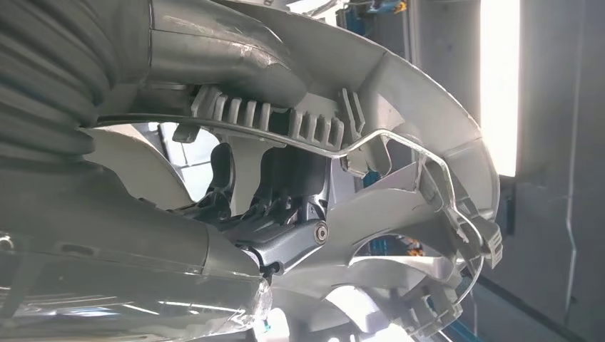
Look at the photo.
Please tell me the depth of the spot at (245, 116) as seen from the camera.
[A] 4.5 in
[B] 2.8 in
[A]
